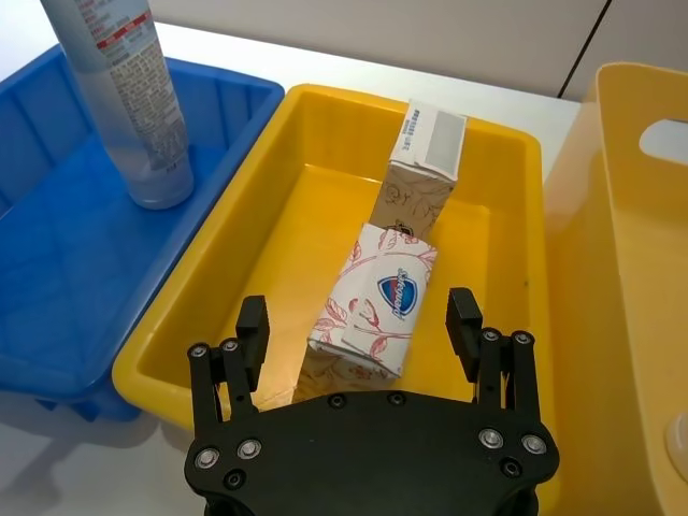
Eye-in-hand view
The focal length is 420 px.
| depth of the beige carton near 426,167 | 20 centimetres. |
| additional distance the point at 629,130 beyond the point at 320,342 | 16 centimetres. |
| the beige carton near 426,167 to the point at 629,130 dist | 20 centimetres. |
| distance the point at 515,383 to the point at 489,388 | 1 centimetre. |
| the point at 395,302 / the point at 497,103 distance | 36 centimetres. |
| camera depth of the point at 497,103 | 44 centimetres. |
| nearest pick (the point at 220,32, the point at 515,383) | The point at 515,383. |
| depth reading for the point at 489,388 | 14 centimetres. |
